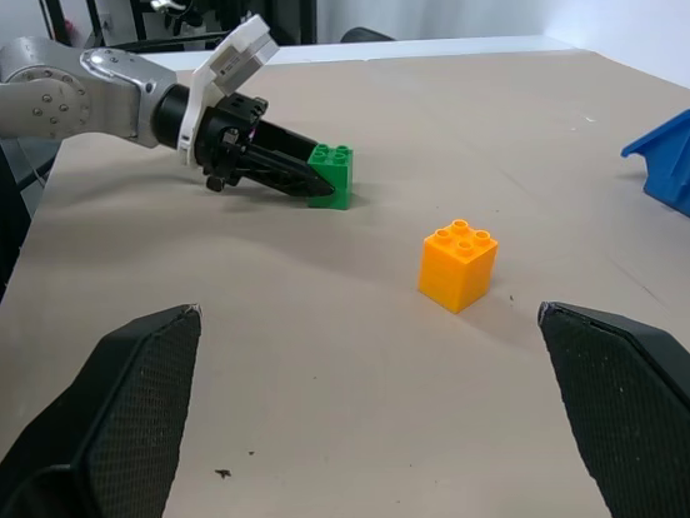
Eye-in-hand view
Range to the surface at [640, 506]? I need it in centimetres.
7.2cm from the camera.

Estimate how far from the lens the surface at [301, 270] is. I need it in centimetres.
I'd say 31.8cm.

what depth is the surface at [231, 323] at
I need it in centimetres.
I'd say 27.6cm.

how far away is the surface at [640, 506] from the surface at [678, 96]
I need it in centimetres.
~74.7cm

So how far away from us is the surface at [500, 253] in this picture? I need it in centimetres.
34.4cm or so.

What's the camera depth reading for the surface at [678, 96]? I need it in centimetres.
I'd estimate 65.7cm.

Is the surface at [614, 245] at a shallower depth than the surface at [609, 345]? True or false?
false

How far apart are the surface at [609, 345] and the surface at [500, 253] in real space, point to point? I need it in centimetres.
About 27.1cm, straight-line.

